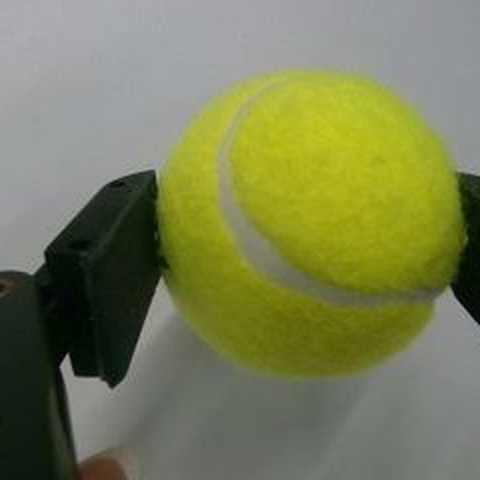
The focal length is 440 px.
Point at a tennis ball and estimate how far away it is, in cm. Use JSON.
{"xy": [311, 225], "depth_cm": 8.2}
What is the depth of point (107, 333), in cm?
8.0
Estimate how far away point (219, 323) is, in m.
0.095
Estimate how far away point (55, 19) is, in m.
0.194
